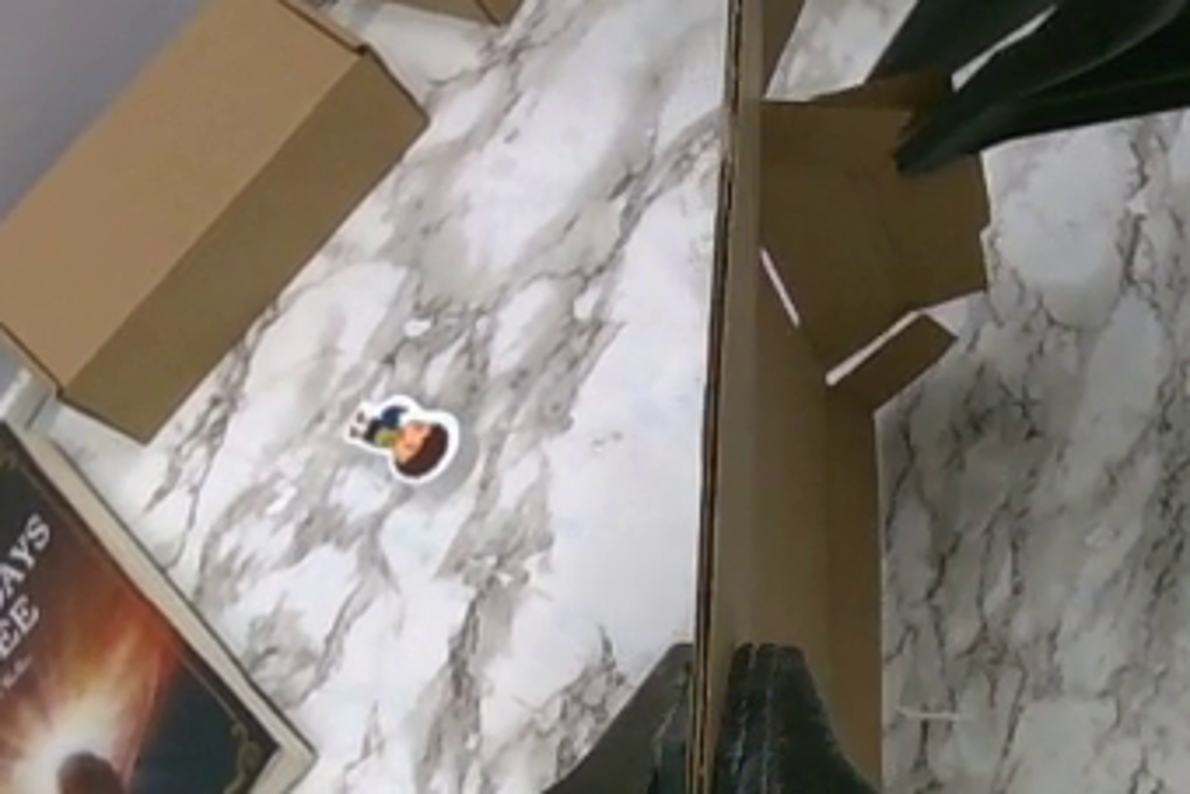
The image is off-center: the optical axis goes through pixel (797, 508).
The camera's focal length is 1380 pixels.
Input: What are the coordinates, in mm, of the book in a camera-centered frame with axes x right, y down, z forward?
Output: -293, 79, 522
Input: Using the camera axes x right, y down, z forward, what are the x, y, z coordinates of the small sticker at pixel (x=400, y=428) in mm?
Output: -149, -30, 515
